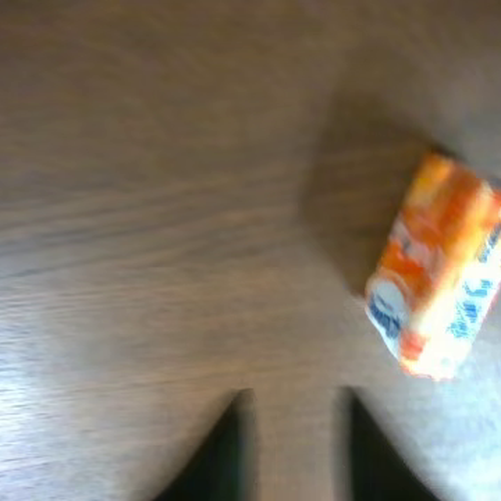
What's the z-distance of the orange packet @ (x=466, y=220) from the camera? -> Approximately 0.146m
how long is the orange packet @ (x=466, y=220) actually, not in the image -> Approximately 0.070m
